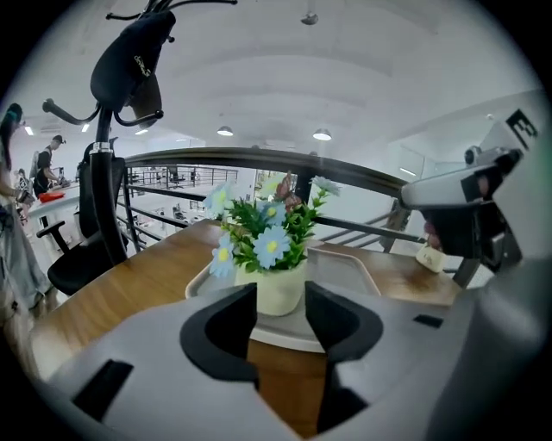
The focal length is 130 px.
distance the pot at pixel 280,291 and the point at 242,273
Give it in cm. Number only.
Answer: 5.2
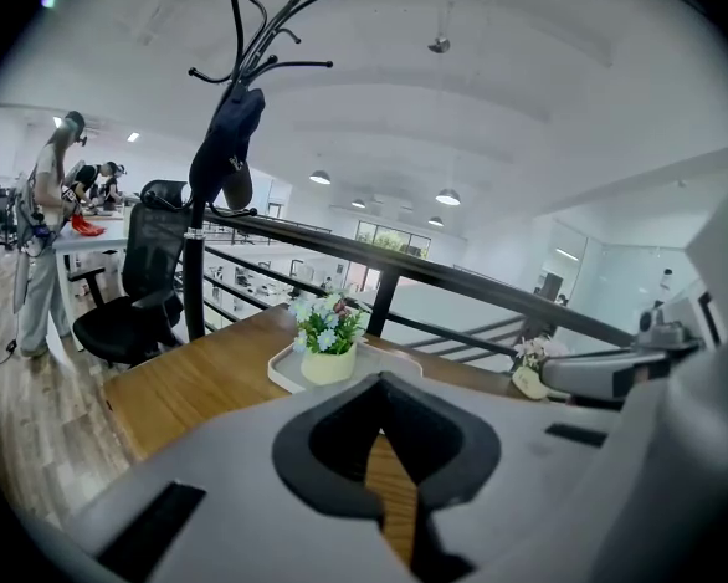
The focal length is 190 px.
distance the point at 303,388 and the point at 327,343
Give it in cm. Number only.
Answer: 10.6
